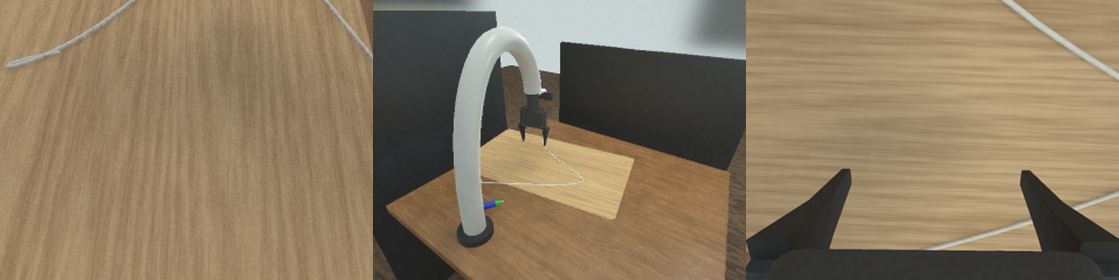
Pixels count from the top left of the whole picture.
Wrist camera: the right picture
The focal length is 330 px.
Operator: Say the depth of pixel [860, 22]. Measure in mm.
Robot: It's about 213 mm away.
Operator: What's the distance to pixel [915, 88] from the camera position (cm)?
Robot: 23.2 cm.
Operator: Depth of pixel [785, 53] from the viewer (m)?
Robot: It's roughly 0.222 m from the lens.
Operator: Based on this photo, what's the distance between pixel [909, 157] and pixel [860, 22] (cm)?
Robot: Around 10.3 cm, point to point.
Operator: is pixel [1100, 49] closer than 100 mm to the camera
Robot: No.
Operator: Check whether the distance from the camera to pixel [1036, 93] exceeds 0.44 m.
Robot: No.
